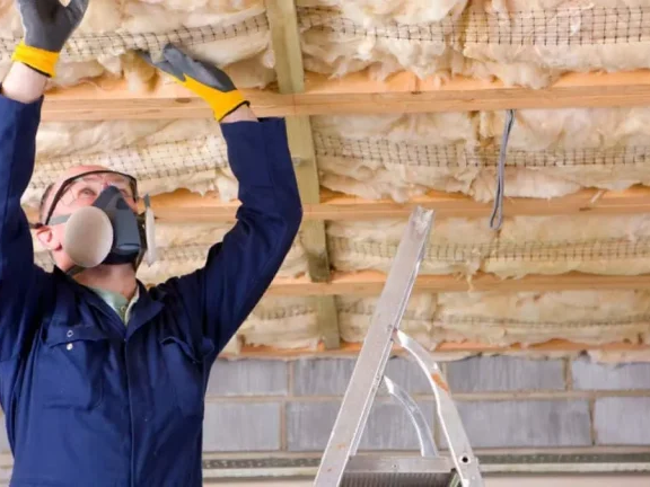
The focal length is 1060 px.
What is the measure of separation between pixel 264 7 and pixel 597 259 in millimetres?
1811

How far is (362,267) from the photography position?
3833 millimetres

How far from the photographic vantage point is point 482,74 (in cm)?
270

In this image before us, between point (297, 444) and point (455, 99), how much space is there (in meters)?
2.14

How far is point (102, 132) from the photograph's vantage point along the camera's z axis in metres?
2.93

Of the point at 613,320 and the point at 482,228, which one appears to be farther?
the point at 613,320

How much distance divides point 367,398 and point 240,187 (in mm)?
668

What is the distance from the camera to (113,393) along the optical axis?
2039 mm

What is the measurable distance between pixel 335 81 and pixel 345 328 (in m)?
1.80

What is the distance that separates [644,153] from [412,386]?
5.78ft

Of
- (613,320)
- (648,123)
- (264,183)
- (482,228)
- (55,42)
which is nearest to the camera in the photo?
(55,42)

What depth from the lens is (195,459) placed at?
2.14 m

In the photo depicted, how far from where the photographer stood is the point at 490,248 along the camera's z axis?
3665 millimetres

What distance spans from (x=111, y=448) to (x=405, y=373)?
8.55 ft

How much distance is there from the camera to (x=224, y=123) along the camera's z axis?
240cm

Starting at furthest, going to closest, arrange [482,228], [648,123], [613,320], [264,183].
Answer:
[613,320] > [482,228] > [648,123] > [264,183]

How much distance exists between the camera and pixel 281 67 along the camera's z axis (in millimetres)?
2618

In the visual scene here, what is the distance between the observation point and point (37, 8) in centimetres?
200

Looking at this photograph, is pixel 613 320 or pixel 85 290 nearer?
pixel 85 290

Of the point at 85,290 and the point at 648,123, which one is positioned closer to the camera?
the point at 85,290

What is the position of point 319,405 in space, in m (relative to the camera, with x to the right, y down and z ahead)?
(-0.02, 0.69, 4.50)

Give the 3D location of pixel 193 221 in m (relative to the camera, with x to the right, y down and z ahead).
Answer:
(-0.42, -0.07, 3.41)

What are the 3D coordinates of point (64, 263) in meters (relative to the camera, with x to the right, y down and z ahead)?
(-0.55, 0.04, 2.23)
